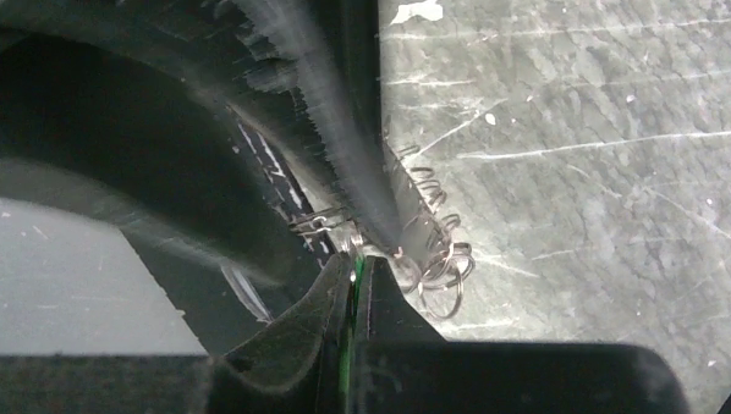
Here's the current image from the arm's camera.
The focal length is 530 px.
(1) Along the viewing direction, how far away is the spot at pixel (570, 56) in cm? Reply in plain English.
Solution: 33.8 cm from the camera.
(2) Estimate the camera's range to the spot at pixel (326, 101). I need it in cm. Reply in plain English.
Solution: Depth: 9.6 cm.
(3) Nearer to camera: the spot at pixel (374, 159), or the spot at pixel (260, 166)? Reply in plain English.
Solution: Going with the spot at pixel (374, 159).
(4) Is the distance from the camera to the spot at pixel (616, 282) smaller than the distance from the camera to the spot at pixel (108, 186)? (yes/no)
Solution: No
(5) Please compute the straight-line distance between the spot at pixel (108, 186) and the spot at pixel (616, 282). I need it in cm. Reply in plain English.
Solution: Somewhere around 36.3 cm.
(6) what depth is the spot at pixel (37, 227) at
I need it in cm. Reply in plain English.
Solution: The camera is 36.2 cm from the spot at pixel (37, 227).
